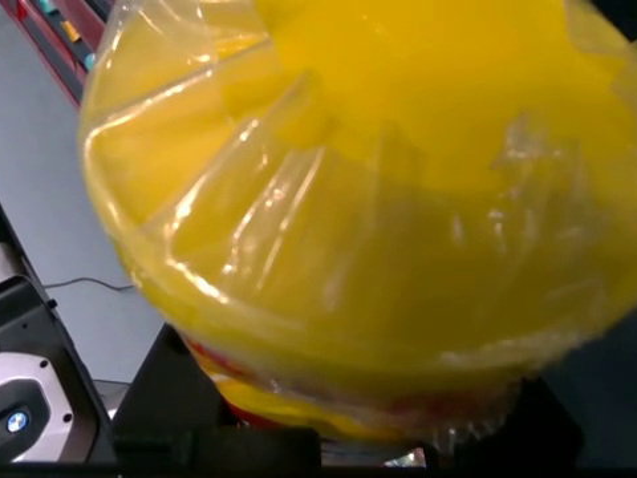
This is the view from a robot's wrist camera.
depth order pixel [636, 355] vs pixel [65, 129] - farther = pixel [65, 129]
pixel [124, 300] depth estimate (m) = 1.28
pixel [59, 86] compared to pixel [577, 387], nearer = pixel [577, 387]
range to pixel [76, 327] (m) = 1.25
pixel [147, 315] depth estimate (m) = 1.26
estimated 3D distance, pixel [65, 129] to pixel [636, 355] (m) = 1.80
